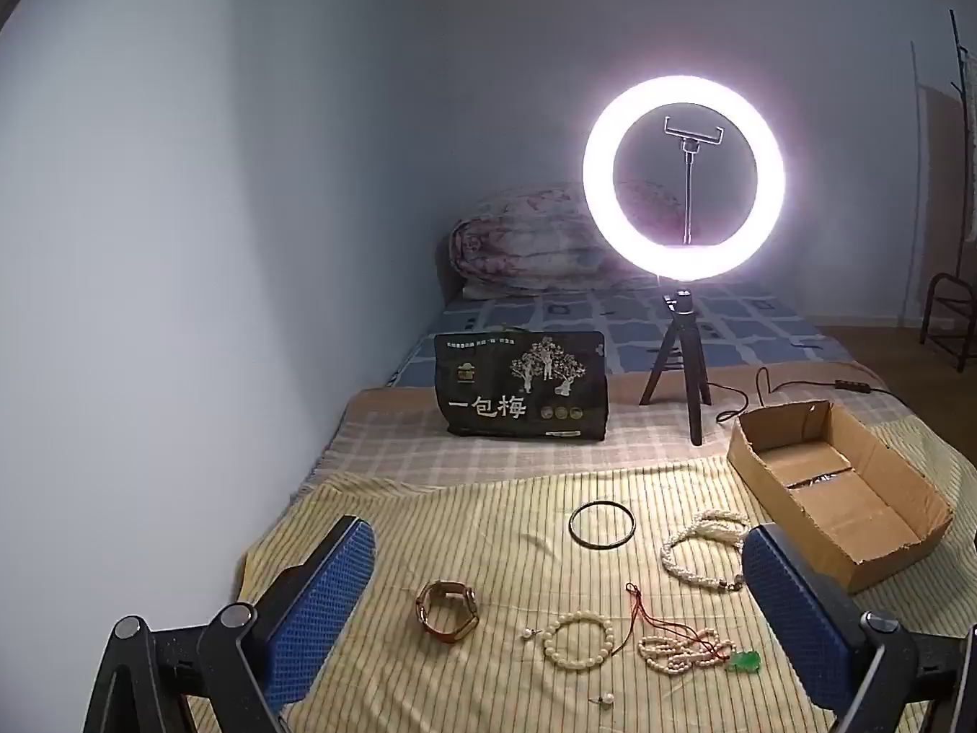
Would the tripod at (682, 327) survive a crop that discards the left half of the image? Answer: yes
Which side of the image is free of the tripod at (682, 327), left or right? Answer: left
